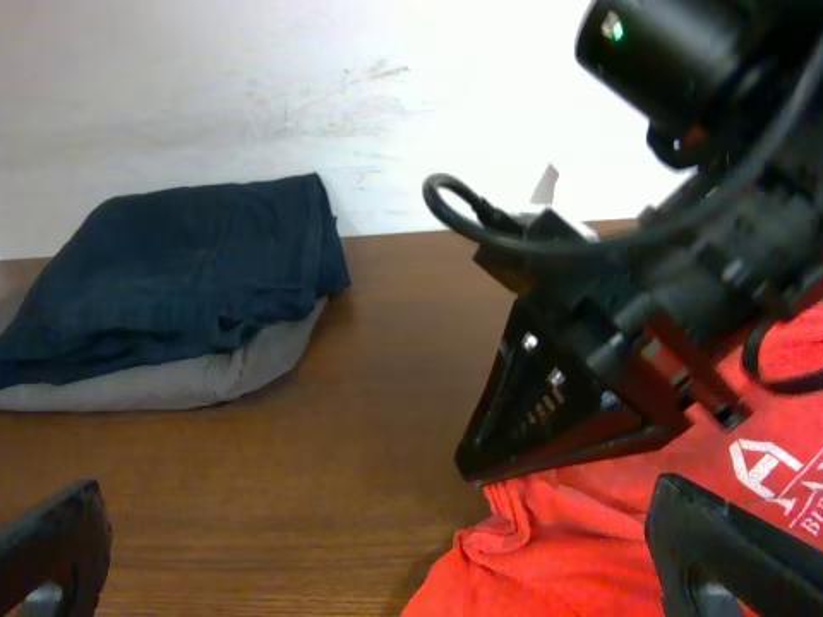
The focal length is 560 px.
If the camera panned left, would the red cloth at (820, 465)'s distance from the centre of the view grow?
yes
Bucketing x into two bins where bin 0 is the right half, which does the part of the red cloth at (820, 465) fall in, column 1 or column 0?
column 0
